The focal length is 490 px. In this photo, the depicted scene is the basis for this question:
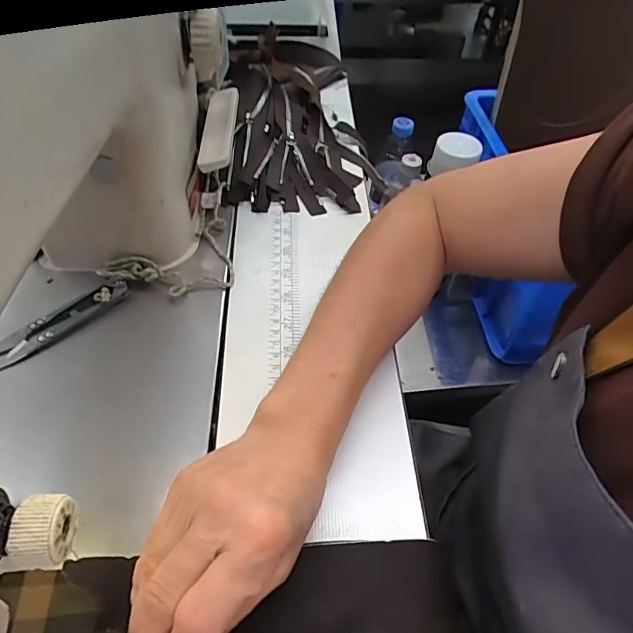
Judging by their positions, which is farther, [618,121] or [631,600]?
[618,121]

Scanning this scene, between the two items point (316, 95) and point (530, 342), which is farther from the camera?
point (530, 342)

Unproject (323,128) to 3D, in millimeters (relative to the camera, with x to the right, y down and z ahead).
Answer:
(8, -194, 502)

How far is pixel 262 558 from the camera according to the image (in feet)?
0.630

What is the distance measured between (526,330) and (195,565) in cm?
55.3

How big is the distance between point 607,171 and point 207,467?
9.71 inches

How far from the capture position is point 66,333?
33.0 centimetres

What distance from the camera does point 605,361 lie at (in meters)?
0.225

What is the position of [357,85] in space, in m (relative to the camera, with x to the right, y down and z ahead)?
(0.127, -0.722, 1.522)

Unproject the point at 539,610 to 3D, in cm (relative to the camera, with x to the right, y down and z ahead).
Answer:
(9.5, 12.5, 20.7)

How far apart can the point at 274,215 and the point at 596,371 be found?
288 mm

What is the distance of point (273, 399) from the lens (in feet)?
0.882

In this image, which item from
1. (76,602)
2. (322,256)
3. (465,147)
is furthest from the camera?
(465,147)

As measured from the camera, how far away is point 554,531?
0.196 m

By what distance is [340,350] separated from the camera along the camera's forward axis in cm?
28.7

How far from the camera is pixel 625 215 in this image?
234 millimetres

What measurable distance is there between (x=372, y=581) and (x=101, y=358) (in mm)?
402

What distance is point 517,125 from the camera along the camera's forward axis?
886 millimetres

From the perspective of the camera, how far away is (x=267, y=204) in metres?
0.434

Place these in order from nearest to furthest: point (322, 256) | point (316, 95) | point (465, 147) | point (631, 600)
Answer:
point (631, 600) < point (322, 256) < point (316, 95) < point (465, 147)

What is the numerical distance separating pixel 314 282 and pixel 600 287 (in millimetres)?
197

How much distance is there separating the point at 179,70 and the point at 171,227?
11.1 cm

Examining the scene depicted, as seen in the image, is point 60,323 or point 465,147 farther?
point 465,147
